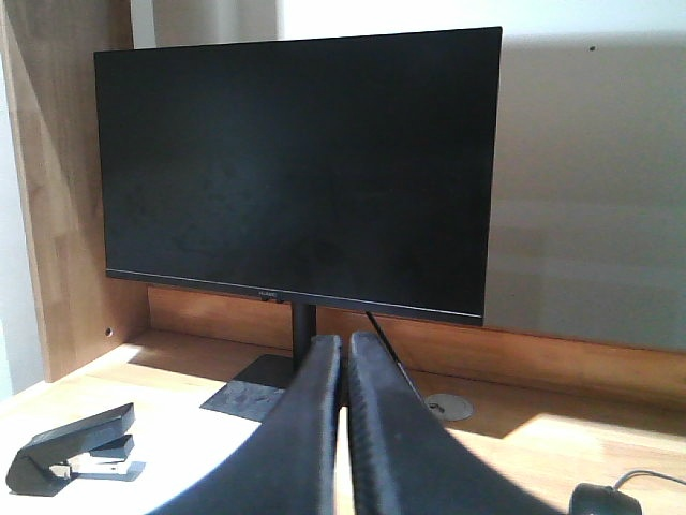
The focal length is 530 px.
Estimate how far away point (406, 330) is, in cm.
80.4
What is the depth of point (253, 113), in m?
0.643
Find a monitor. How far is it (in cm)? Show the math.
Position in the image: (300, 172)
Edge pixels: (283, 299), (298, 41)
Size in the image = √((298 − 283)² + (299 − 41)²) = 258 px
Physical size ≈ 31.1 cm
Distance = focal length × physical size ÷ size in the image = 530 × 31.1 ÷ 258 = 63.9 cm
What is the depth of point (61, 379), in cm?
79.3
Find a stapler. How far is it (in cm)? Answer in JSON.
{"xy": [76, 449], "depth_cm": 54.0}
